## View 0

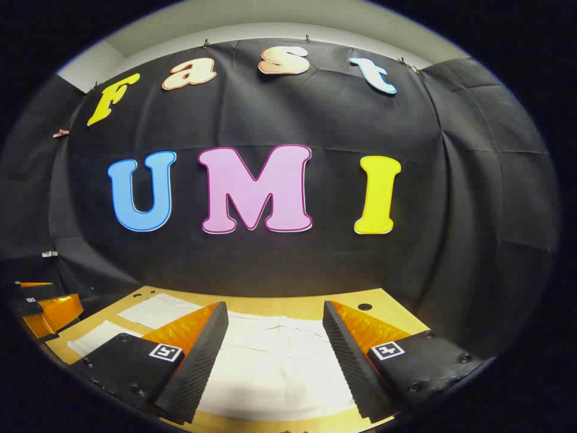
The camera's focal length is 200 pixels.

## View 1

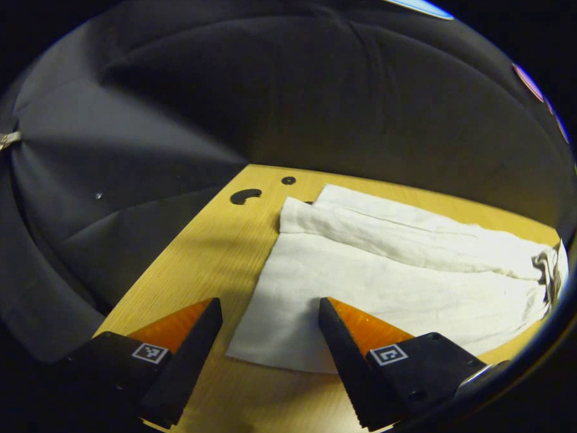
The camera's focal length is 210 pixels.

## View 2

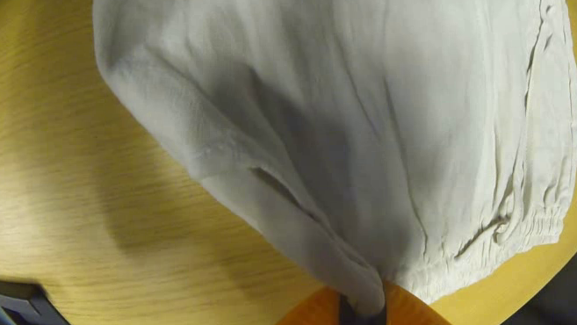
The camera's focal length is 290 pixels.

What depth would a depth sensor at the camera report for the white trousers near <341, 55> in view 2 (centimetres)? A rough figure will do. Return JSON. {"answer_cm": 12}
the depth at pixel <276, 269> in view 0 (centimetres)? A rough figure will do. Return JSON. {"answer_cm": 65}
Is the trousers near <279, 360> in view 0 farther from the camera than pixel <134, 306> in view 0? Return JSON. {"answer": false}
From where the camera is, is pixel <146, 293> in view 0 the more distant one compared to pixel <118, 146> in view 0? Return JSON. {"answer": true}
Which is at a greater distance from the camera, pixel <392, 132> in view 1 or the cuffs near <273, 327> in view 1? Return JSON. {"answer": "pixel <392, 132> in view 1"}
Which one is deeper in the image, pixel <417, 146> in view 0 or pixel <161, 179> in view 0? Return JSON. {"answer": "pixel <417, 146> in view 0"}
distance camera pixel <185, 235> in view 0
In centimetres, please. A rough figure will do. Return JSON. {"answer_cm": 59}
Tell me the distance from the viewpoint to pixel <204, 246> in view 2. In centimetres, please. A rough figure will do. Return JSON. {"answer_cm": 12}
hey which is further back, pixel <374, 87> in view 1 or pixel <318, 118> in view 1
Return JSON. {"answer": "pixel <318, 118> in view 1"}
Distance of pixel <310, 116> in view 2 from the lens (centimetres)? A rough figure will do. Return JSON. {"answer_cm": 12}
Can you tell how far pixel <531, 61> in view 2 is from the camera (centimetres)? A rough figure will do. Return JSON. {"answer_cm": 15}
